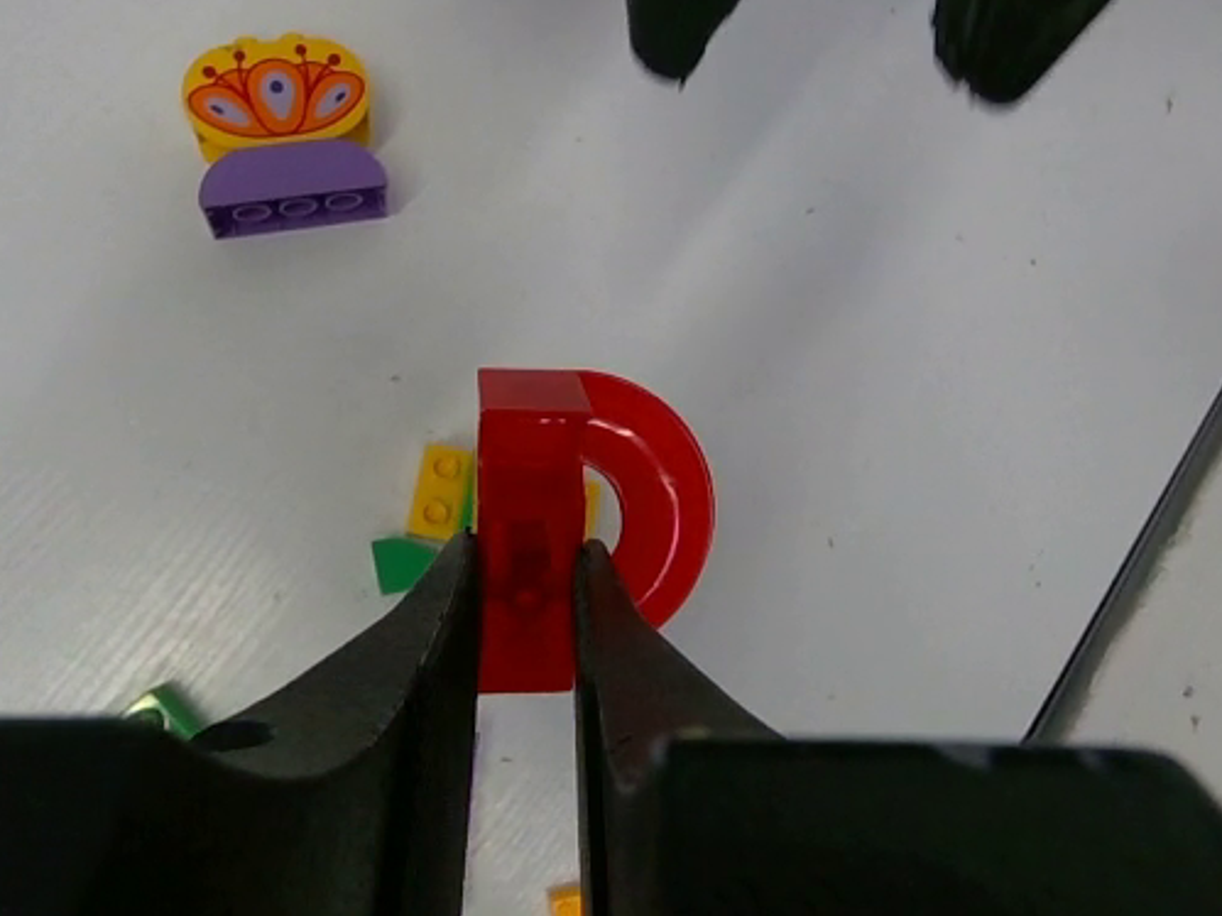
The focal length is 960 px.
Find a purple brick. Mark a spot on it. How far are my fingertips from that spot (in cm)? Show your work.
Where the fingertips would meet: at (529, 556), depth ~ 14.9 cm
Purple brick: at (295, 184), depth ~ 32.6 cm
Ahead = object depth - fingertip depth = 32.6 - 14.9 = 17.7 cm
Right of the fingertips ~ -8.7 cm
Down from the fingertips ~ -10.5 cm
Total distance = sqrt(ahead**2 + right**2 + down**2) = sqrt(17.7**2 + (-8.7)**2 + (-10.5)**2) = 22.3 cm
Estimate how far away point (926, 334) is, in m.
0.40
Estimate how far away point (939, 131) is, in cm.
41.6
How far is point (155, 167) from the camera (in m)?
0.35
